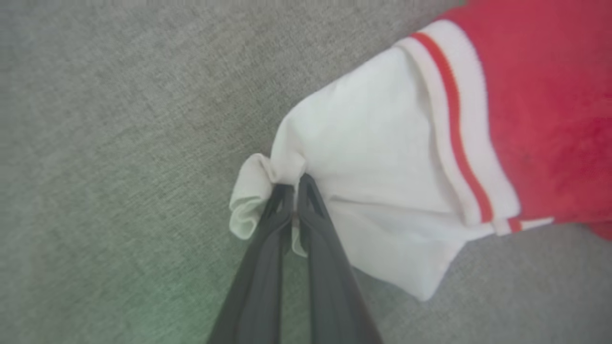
camera to the spot at pixel <338, 93> distance pls
Roughly is fine.

4 inches

How far is the spot at pixel <179, 256> from the spot at pixel <188, 54>? Roughly is fine.

3 inches

Could you estimate how far the spot at pixel <216, 74> is from the camera? Roughly is fine.

3 inches

At what distance from the camera does the spot at pixel <179, 256> appear? Roughly is fine.

3 inches

Distance of the spot at pixel <391, 37> from the lens? Roughly is fine.

4 inches

Range to the spot at pixel <291, 153>? Roughly is fine.

4 inches

Depth to the spot at pixel <188, 54>, please. Roughly is fine.

3 inches

What's the distance to the spot at pixel <328, 183> from the camera position? Roughly is fine.

4 inches

